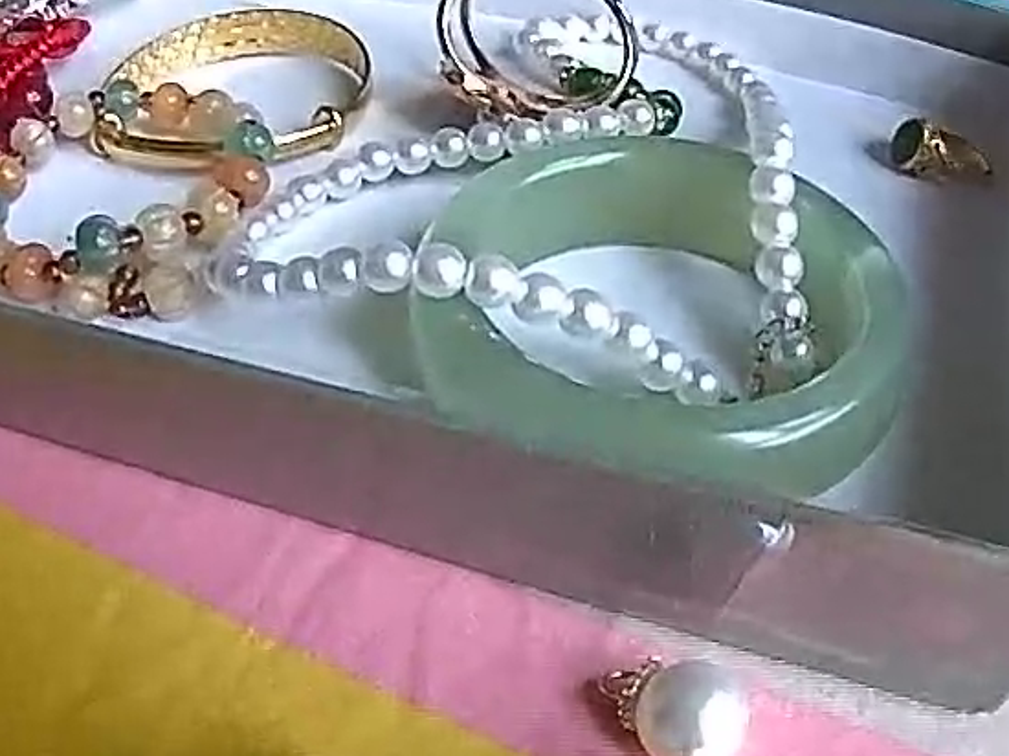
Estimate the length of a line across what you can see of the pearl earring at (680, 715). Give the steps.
Physical size ≈ 1.6 cm
Edge pixels: (618, 718), (748, 713)
Size in pixels = √((748 - 618)² + (718 - 713)²) = 130 px
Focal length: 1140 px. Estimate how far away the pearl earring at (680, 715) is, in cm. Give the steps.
Distance = focal length × physical size / size in pixels = 1140 × 1.6 / 130 = 14.0 cm
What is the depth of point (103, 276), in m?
0.180
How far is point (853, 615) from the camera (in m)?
0.133
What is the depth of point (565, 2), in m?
0.255
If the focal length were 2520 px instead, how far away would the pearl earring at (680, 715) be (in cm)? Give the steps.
Distance = focal length × physical size / size in pixels = 2520 × 1.6 / 130 = 31.0 cm
